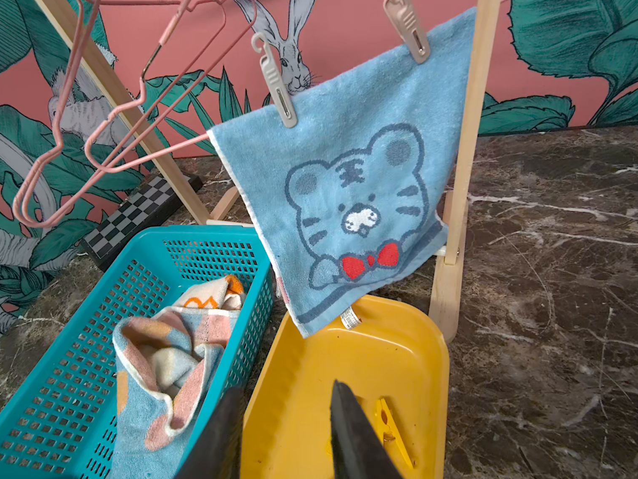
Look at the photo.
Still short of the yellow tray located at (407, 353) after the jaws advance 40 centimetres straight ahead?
no
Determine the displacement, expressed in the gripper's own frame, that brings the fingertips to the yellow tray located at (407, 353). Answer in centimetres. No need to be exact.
You'd move 13 centimetres right, 15 centimetres down and 16 centimetres forward.
